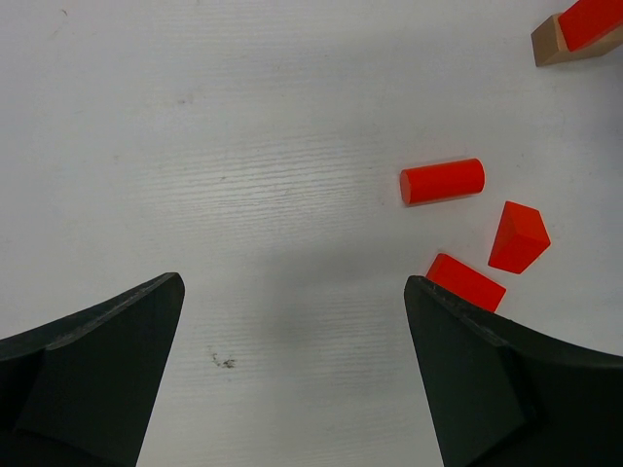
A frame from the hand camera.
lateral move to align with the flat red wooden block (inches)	right by 4
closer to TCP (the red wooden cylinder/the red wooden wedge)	red wooden cylinder
